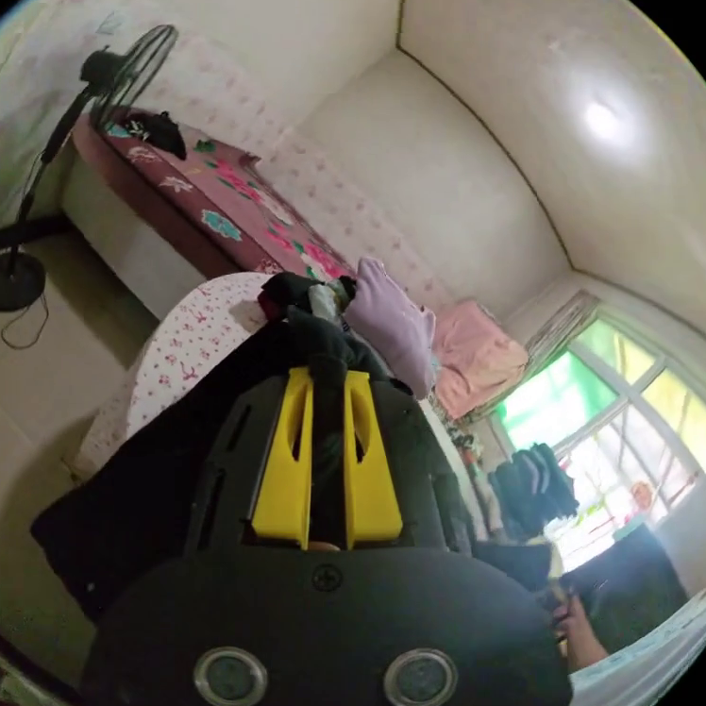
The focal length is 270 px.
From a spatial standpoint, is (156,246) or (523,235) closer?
(156,246)

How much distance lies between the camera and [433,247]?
2746 mm

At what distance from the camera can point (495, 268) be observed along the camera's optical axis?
2.803 meters

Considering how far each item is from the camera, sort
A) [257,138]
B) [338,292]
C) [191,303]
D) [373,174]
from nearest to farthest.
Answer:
1. [191,303]
2. [338,292]
3. [257,138]
4. [373,174]

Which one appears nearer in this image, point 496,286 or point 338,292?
point 338,292

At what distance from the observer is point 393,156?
230.6 centimetres

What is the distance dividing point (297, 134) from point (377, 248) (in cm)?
151.0

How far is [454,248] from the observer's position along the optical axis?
273.8 centimetres

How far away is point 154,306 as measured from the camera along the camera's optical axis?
0.947m

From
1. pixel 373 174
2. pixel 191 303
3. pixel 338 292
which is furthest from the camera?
pixel 373 174

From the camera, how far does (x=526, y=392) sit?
2.403m

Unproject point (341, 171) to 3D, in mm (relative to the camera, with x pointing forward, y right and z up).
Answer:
(2398, -87, 1883)

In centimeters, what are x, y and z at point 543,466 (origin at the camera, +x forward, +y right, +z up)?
(101.4, 92.5, -51.8)

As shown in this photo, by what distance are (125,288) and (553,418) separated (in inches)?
131.54

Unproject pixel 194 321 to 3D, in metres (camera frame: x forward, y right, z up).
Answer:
(0.402, -0.269, 0.058)

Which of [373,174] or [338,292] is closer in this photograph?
[338,292]

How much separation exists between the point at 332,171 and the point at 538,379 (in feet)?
9.799

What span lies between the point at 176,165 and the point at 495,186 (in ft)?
9.547

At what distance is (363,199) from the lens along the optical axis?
2.538 metres

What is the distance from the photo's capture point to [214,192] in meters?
1.039

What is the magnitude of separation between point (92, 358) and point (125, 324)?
0.259 meters

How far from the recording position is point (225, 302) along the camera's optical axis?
504 mm

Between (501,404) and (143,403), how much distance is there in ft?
9.351
